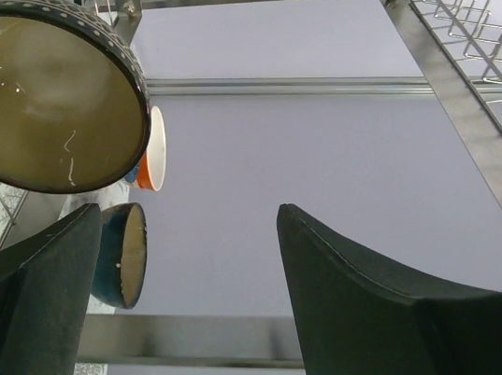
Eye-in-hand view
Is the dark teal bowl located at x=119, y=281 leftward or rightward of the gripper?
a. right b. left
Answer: b
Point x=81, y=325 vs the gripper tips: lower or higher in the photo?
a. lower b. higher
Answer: a
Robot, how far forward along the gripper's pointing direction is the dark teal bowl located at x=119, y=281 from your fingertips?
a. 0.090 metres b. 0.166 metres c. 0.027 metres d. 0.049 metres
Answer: a
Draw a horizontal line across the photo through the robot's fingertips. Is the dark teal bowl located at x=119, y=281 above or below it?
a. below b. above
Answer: a
